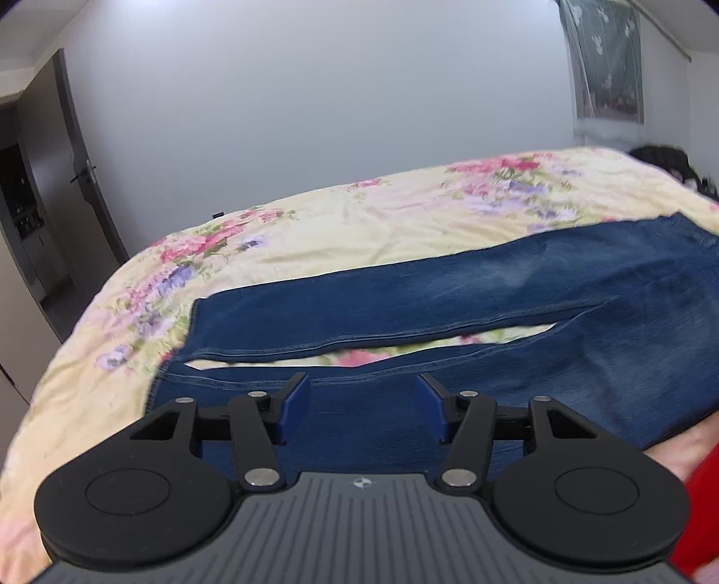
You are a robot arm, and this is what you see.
Please report the distance between the lens and pixel [187, 187]. [meters] around 1.89 meters
Which of these two is further from the camera: pixel [264, 210], pixel [585, 61]? pixel [585, 61]
how far pixel [372, 64] from pixel [168, 213]
[meters] around 1.63 meters
Which is the closer of the two, pixel [428, 341] or pixel [168, 213]? pixel [428, 341]
From the camera, how far is pixel [372, 64]? [meters] around 1.58 meters
Please determine how far apart pixel [585, 61] and pixel [187, 187] are. [meters] around 2.92 meters
Compute the depth of pixel [339, 200] in camera coordinates. [meters] around 0.84 meters
